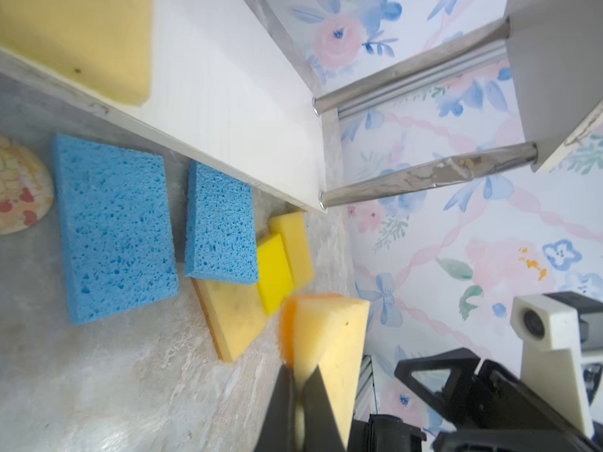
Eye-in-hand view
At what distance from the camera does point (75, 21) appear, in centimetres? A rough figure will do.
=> 12 centimetres
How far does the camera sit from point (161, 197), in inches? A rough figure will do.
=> 9 inches
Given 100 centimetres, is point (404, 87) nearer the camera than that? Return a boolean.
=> true
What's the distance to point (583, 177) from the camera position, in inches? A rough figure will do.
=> 23 inches
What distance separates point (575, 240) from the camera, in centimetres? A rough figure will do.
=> 56 centimetres
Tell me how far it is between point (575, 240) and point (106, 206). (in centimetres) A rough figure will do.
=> 83 centimetres
